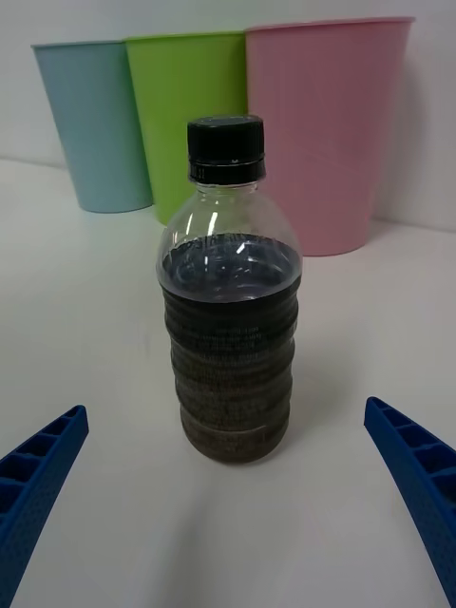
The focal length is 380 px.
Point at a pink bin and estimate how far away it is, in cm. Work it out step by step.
Pixel: (328, 134)
Endpoints: (329, 22), (336, 255)
Apparent size = sqrt((336 - 329)^2 + (255 - 22)^2) = 233 px
True size: about 22.6 cm
Distance from the camera = focal length * true size / apparent size = 380 * 22.6 / 233 = 36.9 cm
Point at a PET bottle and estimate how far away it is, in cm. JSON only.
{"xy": [229, 295], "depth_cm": 15.4}
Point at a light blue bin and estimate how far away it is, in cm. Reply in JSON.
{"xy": [95, 124], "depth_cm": 51.6}
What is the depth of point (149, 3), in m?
0.533
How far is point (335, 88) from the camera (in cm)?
34.0
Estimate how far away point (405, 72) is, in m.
0.421
